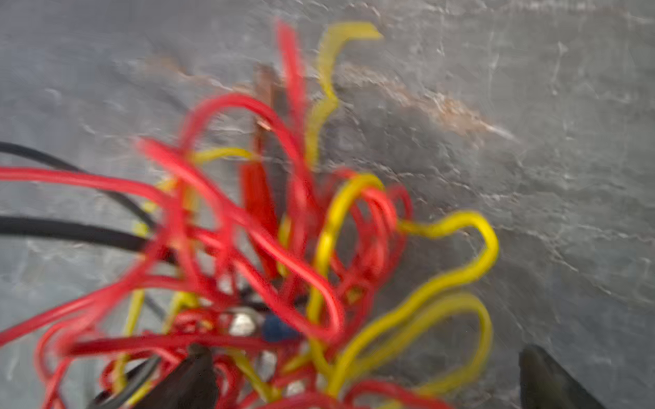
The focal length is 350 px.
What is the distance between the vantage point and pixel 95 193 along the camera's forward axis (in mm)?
181

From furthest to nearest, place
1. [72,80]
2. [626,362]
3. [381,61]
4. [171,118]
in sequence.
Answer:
1. [72,80]
2. [171,118]
3. [381,61]
4. [626,362]

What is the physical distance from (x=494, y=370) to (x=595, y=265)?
1.86 inches

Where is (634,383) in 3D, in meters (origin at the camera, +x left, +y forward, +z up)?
(-0.097, 0.106, -0.052)

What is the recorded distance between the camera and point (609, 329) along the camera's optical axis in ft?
0.35

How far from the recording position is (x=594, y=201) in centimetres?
11.1

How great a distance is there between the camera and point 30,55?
20.4cm

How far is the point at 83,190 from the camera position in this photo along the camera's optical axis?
7.22 inches

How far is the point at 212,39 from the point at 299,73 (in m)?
0.05

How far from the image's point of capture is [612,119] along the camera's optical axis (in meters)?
0.11

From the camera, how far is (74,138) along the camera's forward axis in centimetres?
18.9

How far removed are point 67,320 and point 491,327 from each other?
0.18 m

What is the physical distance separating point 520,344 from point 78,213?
199 mm

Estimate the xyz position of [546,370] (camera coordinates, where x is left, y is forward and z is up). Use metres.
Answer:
(-0.048, 0.075, -0.034)

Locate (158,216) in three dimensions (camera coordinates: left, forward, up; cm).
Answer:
(7.4, 16.8, -0.4)

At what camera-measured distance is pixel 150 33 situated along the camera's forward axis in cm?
17.9

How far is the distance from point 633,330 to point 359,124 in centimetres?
11.4

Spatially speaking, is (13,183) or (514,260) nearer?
(514,260)

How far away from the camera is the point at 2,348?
0.626 ft

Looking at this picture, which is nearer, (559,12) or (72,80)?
(559,12)

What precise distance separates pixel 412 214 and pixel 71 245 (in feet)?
0.53

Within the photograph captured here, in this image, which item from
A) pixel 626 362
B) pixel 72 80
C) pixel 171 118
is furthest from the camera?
pixel 72 80
